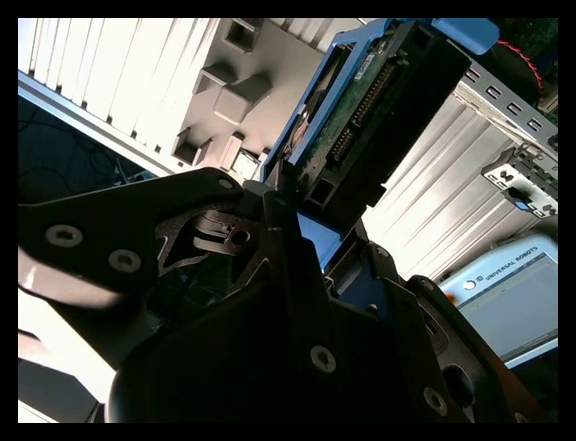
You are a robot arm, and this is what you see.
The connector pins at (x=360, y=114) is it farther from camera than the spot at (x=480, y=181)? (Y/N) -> N
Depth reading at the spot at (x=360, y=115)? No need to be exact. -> Looks like 12 cm.
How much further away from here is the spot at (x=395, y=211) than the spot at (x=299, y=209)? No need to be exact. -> Around 37 cm deeper.
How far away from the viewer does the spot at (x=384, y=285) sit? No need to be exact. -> I'd estimate 10 cm.
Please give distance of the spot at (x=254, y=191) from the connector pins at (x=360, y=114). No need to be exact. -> It's about 5 cm.
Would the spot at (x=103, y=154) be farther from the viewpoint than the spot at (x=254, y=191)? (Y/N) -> Y
